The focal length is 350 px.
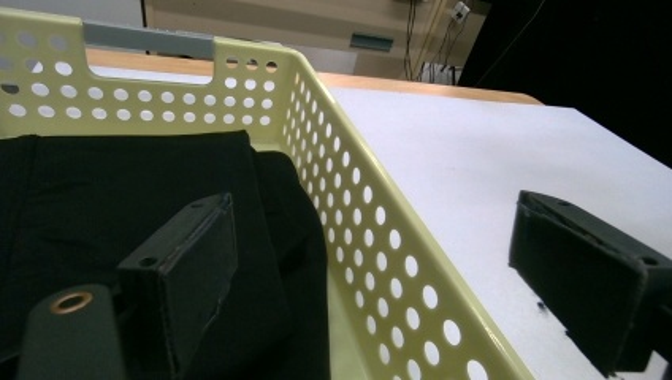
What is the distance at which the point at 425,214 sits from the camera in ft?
0.94

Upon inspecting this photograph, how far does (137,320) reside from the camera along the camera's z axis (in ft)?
0.20

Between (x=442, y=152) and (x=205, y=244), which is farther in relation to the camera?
(x=442, y=152)

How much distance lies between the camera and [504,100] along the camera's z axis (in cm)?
64.1

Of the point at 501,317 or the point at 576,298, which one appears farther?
the point at 501,317

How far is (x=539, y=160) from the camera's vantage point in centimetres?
42.7

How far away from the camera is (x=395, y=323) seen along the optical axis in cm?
15.4

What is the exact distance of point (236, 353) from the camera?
138mm

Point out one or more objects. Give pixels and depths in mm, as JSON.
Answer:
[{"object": "black cloth", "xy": [119, 190], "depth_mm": 186}, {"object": "basket", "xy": [373, 238], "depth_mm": 170}]

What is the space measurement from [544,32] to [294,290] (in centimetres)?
156.3

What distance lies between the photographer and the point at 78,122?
24.4 centimetres

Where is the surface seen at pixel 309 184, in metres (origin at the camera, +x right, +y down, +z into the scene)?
(-0.019, -0.004, 0.244)

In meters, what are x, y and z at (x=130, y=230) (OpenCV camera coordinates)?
(-0.104, 0.020, 0.172)

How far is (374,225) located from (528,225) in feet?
0.28

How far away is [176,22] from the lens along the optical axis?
123.0 centimetres

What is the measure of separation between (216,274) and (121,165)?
0.15m

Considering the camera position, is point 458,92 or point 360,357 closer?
point 360,357

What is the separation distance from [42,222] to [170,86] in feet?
0.44
